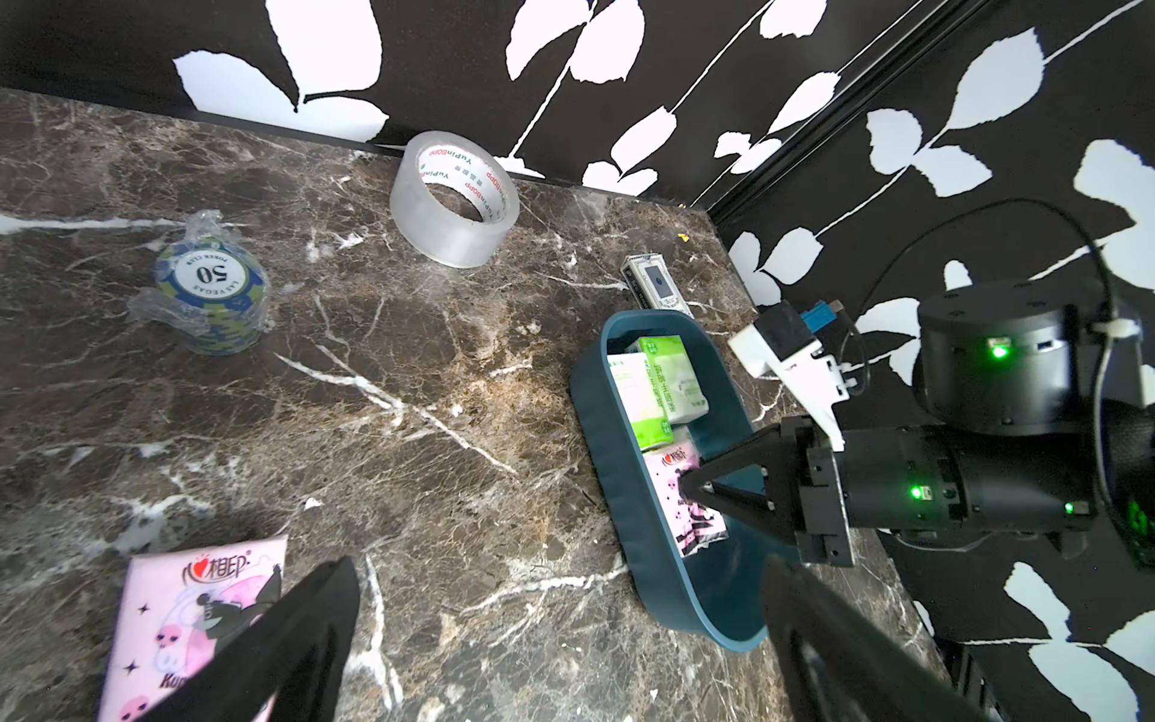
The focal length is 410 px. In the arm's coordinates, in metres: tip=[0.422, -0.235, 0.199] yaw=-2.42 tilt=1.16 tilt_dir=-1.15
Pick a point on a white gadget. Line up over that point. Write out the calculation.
White gadget: at (656, 280)
Where the gripper would land: (383, 617)
Error right in the image ≈ 0.230 m
Error up in the image ≈ 0.326 m
Image right, in the arm's axes = (cos(yaw), sin(yaw)) = (cos(-2.42), sin(-2.42)) = (-0.751, -0.661)
Image up, in the arm's axes = (-sin(yaw), cos(yaw)) = (0.661, -0.751)
Move = error right · image right + error up · image up = 0.230 · (-0.751, -0.661) + 0.326 · (0.661, -0.751) = (0.043, -0.397) m
Target = tip + move = (0.422, -0.235) + (0.043, -0.397) = (0.465, -0.632) m
Length of the move = √(0.043² + (-0.397)²) = 0.399 m
Lined up before moving (within 0.02 m)? 0.399 ≥ 0.02, so no
